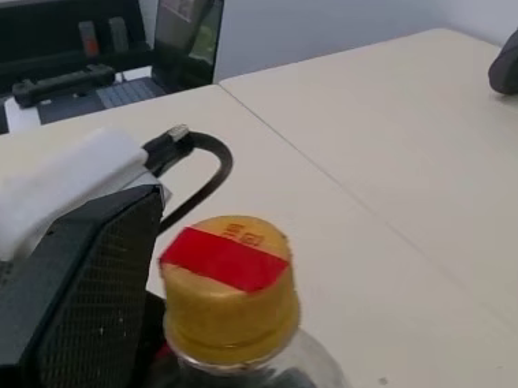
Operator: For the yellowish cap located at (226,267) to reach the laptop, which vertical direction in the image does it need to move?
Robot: Up.
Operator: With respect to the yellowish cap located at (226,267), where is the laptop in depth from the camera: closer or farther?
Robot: Farther.
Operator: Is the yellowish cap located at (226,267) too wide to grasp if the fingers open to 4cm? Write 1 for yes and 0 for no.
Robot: 0
